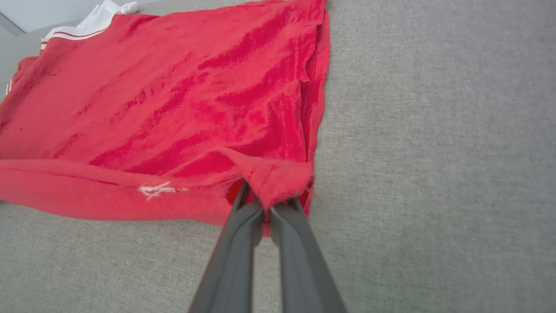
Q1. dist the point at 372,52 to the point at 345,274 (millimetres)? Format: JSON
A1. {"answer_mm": 176}

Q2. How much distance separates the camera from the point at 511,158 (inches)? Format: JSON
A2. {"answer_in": 6.1}

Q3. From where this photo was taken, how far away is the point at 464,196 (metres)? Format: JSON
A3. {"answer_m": 0.149}

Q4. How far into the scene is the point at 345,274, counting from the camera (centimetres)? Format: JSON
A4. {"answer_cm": 14.4}

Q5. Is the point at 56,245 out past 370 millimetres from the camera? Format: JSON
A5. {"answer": false}

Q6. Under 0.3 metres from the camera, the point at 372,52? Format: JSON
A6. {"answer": true}

